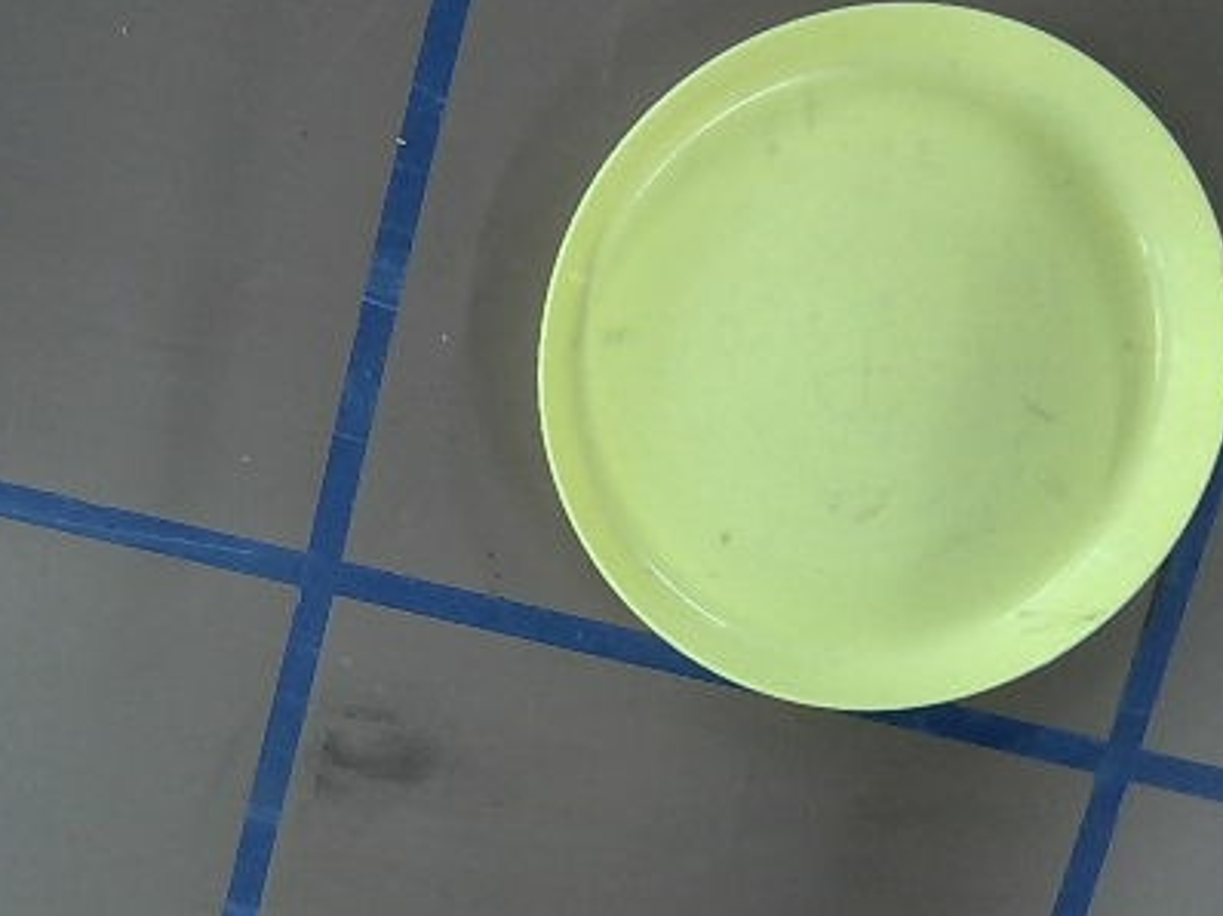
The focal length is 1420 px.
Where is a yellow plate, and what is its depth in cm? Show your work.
Position in the image: (886, 324)
Edge pixels: (888, 4), (888, 705)
Apparent size = 705 - 4 = 701 px
True size ≈ 18.5 cm
Distance = focal length · true size / apparent size = 1420 · 18.5 / 701 = 37.5 cm
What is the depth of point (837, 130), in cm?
38.0
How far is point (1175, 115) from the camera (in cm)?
38.3
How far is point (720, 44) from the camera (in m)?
0.380
